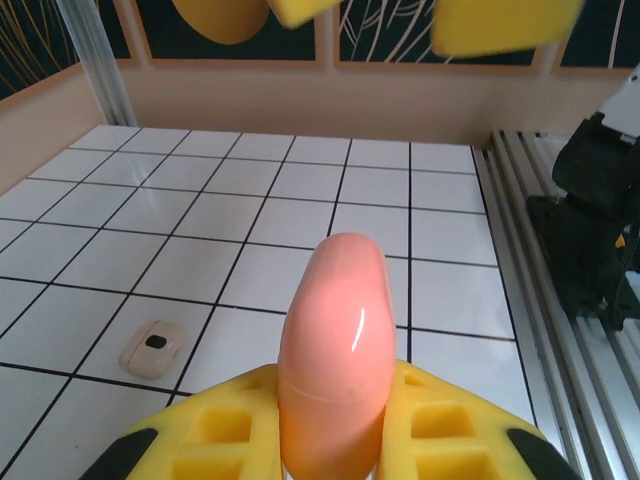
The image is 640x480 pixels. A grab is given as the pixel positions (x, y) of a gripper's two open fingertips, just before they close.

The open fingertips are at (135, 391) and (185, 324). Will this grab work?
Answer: Yes

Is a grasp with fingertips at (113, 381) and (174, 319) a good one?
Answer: Yes

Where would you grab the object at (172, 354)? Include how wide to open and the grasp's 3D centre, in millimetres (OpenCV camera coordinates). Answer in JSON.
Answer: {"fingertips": [[113, 372], [192, 328]], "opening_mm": 77, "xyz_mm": [-153, 101, 369]}

